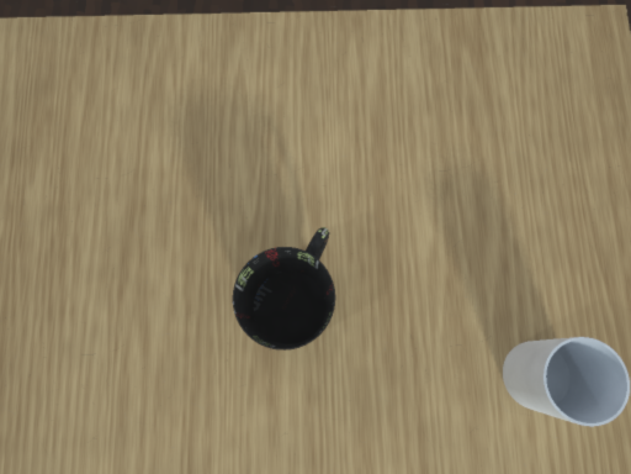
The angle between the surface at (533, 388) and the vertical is 1 deg.
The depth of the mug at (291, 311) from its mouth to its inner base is 9.1 cm.
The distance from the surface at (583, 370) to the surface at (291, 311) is 26.2 cm.
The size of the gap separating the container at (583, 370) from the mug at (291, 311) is 16.4 cm.
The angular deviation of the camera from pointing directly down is 12 deg.
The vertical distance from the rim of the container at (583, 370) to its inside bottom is 8.6 cm.
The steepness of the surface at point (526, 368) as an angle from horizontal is 89 deg.
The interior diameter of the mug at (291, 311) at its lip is 7.7 cm.
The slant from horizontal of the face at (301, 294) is 0 deg.
